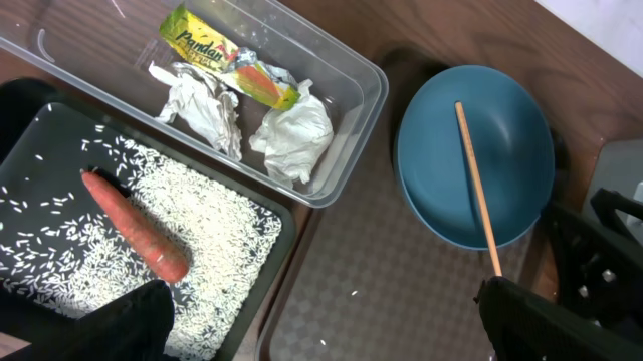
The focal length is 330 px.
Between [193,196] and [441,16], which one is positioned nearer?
[193,196]

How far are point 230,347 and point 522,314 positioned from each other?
1.039 feet

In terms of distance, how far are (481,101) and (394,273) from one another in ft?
0.767

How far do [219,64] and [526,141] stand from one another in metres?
0.362

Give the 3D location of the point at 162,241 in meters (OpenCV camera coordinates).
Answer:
(-0.149, 0.056, 0.298)

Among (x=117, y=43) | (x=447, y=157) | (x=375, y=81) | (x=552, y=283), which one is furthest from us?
(x=552, y=283)

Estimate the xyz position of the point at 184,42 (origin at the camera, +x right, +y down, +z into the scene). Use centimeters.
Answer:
(-12.9, -12.8, 29.9)

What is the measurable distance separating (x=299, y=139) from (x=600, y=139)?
449mm

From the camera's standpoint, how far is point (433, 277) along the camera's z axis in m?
0.387

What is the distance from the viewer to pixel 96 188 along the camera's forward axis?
11.39 inches

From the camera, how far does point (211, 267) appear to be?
32.4 cm

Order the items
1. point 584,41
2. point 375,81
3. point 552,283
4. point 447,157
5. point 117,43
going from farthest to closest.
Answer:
point 584,41 > point 552,283 > point 447,157 > point 117,43 > point 375,81

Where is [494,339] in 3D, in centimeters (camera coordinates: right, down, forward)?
(4.5, 4.2, 8.5)

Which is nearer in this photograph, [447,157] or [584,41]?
[447,157]

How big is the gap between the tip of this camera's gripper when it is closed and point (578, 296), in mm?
205

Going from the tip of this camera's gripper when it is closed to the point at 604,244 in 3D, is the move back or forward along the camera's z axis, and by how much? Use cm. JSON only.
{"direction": "forward", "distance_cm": 9.7}

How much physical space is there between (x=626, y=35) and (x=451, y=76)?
0.302 metres

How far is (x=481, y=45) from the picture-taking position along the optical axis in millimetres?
426

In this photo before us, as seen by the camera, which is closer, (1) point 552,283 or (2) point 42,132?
(2) point 42,132

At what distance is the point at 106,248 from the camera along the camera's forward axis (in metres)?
0.301

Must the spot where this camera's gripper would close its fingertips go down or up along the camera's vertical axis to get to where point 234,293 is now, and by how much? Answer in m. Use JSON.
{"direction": "down", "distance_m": 0.080}

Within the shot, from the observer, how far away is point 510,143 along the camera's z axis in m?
0.405

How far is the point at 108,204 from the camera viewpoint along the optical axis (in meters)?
0.289

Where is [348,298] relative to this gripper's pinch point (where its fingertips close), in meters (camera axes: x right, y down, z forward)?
(0.027, 0.096, 0.263)

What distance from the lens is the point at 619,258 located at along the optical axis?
0.600 feet

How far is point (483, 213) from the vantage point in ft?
1.205

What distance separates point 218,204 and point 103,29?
203mm
